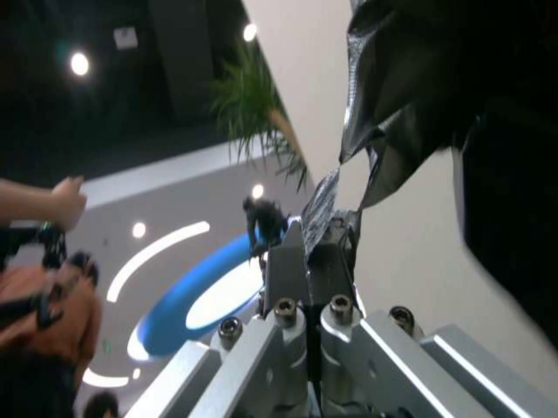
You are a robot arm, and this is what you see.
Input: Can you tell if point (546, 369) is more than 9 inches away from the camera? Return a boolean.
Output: True
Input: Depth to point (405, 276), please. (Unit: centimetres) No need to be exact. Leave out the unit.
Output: 49
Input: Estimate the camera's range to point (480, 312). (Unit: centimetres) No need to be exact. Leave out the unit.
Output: 37
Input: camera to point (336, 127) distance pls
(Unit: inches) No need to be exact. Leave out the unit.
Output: 24
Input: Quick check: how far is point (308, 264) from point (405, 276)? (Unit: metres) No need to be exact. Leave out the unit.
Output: 0.44
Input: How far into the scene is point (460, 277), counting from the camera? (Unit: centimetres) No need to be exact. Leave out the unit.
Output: 38
